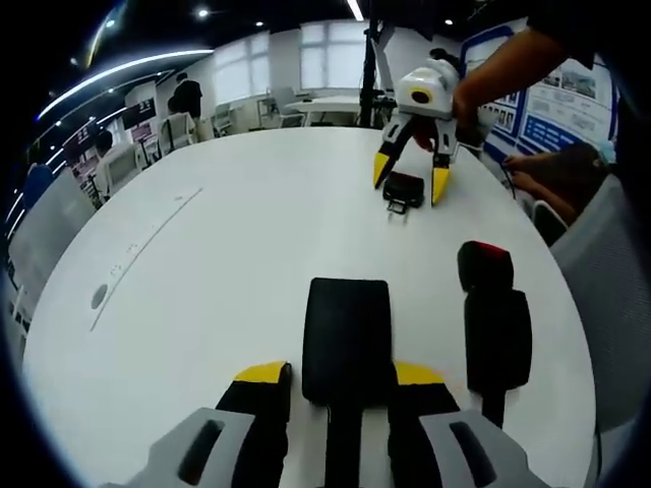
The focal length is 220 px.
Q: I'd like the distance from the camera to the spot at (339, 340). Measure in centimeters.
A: The spot at (339, 340) has a depth from the camera of 9.8 centimeters.
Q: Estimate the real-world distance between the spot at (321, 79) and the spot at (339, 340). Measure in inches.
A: Straight-line distance, the spot at (321, 79) to the spot at (339, 340): 172.6 inches.
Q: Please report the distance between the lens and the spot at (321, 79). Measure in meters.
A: The camera is separated from the spot at (321, 79) by 2.919 meters.
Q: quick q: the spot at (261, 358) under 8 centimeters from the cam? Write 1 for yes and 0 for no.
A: 0
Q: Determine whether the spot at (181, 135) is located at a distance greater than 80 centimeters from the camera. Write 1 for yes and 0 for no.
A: 1
